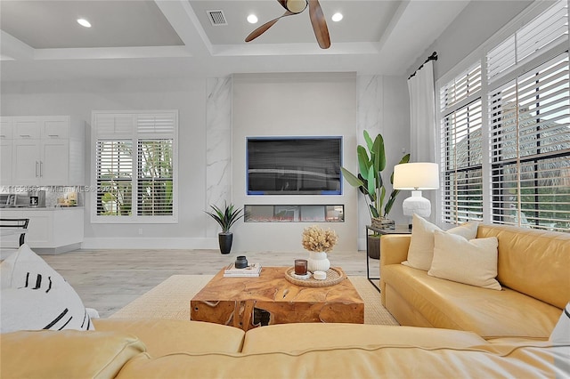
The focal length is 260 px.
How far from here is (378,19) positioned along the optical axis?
341cm

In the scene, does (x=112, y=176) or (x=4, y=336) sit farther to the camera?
(x=112, y=176)

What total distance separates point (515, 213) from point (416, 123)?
2006 mm

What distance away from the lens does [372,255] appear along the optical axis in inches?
156

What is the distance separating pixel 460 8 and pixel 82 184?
6231 millimetres

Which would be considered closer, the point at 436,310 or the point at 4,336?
the point at 4,336

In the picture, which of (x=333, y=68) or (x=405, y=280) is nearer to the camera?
(x=405, y=280)

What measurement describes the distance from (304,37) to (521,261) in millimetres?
3620

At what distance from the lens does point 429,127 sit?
11.9ft

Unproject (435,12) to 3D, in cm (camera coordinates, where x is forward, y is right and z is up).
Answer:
(306, 176, 206)

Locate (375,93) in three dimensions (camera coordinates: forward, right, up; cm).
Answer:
(471, 162, 172)

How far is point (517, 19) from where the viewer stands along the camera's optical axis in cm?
232

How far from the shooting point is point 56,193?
472 centimetres

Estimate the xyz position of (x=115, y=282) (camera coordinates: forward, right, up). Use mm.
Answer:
(2977, -1922, -1054)

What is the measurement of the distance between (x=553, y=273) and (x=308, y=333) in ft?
4.50

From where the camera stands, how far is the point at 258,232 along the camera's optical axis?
180 inches

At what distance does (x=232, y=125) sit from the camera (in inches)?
182

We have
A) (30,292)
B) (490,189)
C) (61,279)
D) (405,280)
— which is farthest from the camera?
(490,189)

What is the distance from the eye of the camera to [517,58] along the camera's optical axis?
236 cm

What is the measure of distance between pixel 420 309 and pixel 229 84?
14.8 ft

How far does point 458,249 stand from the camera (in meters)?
1.78

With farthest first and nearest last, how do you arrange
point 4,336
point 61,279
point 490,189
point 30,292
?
point 490,189 → point 61,279 → point 30,292 → point 4,336

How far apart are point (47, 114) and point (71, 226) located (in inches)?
86.6
